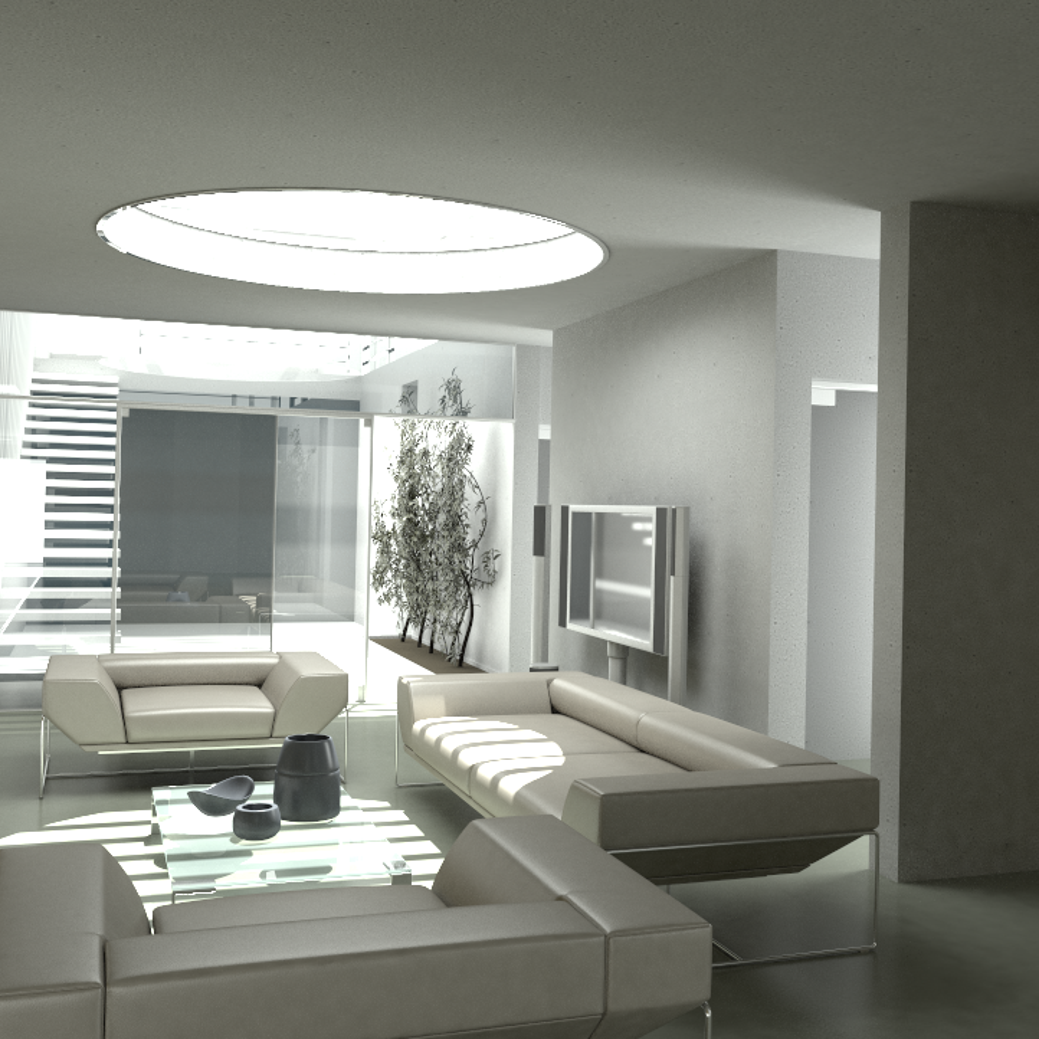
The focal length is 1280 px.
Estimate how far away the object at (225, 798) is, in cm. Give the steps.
Edges: (192, 803), (254, 783)
Physical span ≈ 25.9 cm
Span in pixels = √((254 − 192)² + (803 − 783)²) = 65 px
Depth = focal length × physical span / span in pixels = 1280 × 25.9 / 65 = 510.0 cm
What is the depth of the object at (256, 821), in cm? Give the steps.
Edges: (232, 820), (281, 820)
Physical span ≈ 18.1 cm
Span in pixels = 281 − 232 = 49 px
Depth = focal length × physical span / span in pixels = 1280 × 18.1 / 49 = 472.8 cm
